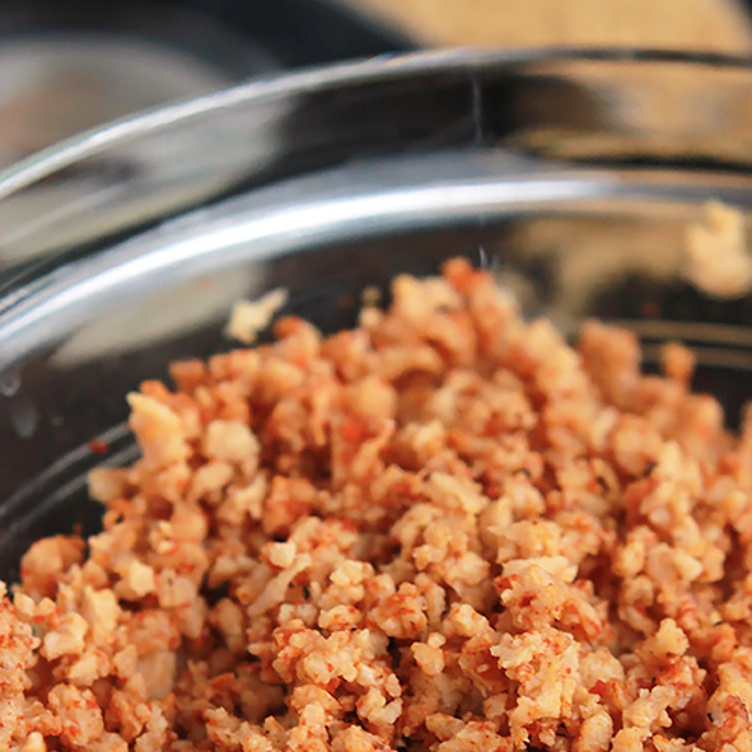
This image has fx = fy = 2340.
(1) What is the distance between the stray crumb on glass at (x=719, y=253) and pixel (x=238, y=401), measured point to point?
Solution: 0.058 m
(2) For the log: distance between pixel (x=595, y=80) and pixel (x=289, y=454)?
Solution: 0.057 m
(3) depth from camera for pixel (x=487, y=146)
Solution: 0.262 m
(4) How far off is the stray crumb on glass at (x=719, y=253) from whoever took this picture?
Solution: 0.260 m
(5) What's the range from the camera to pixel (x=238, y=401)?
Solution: 0.240 m
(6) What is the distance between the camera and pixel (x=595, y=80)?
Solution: 0.259 m
